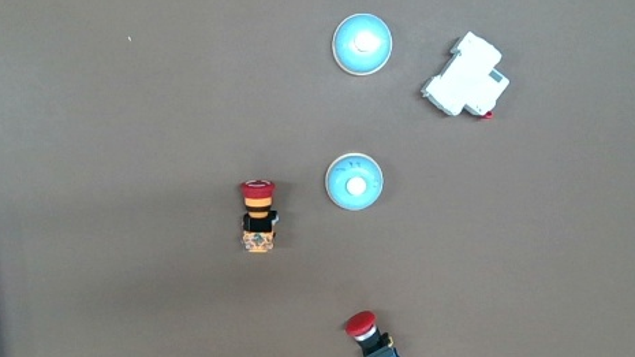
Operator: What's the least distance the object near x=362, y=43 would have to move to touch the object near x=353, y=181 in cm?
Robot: 8.4 cm
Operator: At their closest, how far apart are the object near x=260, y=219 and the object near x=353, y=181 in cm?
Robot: 5.7 cm
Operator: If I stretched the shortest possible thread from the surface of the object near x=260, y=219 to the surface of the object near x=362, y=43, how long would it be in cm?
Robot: 14.3 cm
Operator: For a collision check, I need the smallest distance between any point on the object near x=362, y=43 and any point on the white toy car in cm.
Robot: 4.7 cm
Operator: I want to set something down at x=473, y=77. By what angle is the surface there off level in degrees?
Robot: 1 deg
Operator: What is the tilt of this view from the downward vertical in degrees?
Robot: 7 deg
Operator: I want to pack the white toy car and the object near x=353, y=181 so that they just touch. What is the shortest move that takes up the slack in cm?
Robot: 8.6 cm
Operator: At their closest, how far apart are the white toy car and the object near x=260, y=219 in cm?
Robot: 18.5 cm
